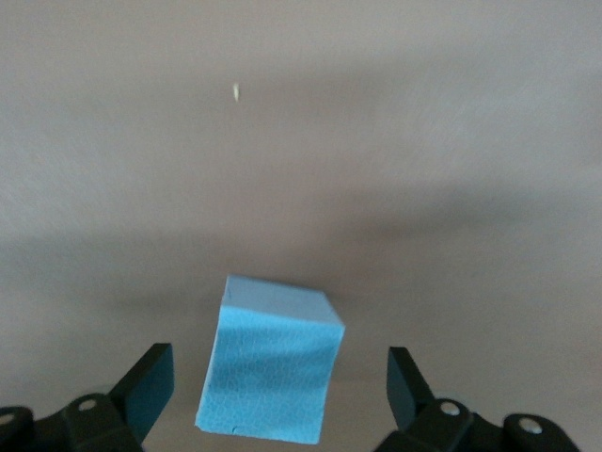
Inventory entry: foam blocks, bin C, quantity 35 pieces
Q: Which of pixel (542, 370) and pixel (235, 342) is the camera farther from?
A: That would be pixel (542, 370).
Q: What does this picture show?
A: A light blue block sits on a plain greyish surface between the two black fingers of a gripper, with a tiny pale speck further away.
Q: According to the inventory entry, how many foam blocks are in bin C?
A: 35 pieces
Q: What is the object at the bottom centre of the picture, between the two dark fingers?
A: It is a light blue block with a textured surface.
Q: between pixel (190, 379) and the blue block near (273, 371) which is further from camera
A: Pixel (190, 379).
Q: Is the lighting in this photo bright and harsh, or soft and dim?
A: Soft and dim
